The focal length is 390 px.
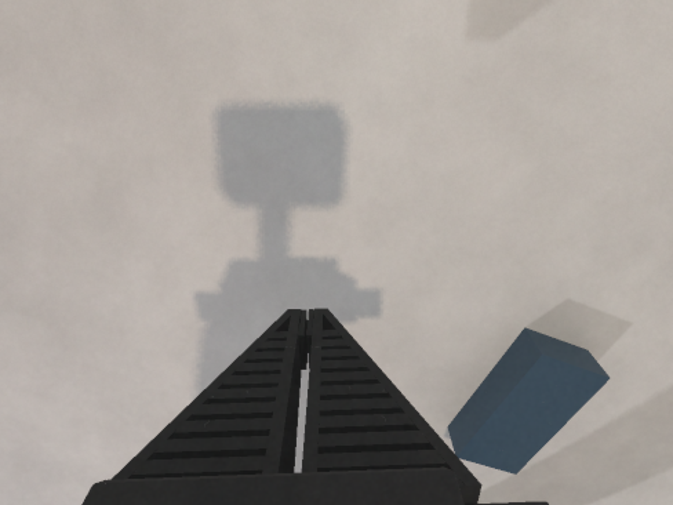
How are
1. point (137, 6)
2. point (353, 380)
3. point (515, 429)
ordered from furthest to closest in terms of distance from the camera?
point (515, 429) > point (137, 6) > point (353, 380)

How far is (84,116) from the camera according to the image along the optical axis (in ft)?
0.661

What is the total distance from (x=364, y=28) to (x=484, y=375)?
0.232 m

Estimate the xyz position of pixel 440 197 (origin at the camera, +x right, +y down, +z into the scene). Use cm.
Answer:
(5.8, -3.0, 21.7)

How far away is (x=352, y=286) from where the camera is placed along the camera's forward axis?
245 mm

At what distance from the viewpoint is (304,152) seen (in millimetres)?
208

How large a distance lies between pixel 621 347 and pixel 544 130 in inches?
6.53

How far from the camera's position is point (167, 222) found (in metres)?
0.228

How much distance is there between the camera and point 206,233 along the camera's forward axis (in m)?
0.230

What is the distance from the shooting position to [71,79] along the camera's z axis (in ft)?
0.636

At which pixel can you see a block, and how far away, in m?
(524,402), 0.252 m

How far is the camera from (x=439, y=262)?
0.775 ft

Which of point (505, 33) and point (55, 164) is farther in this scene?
point (55, 164)

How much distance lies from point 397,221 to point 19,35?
204mm

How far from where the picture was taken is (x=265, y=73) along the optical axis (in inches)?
7.51

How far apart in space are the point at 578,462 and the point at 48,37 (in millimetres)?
451

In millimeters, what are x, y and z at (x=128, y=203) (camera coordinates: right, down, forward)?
(-116, -27, 223)

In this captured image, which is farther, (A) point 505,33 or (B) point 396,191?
(B) point 396,191
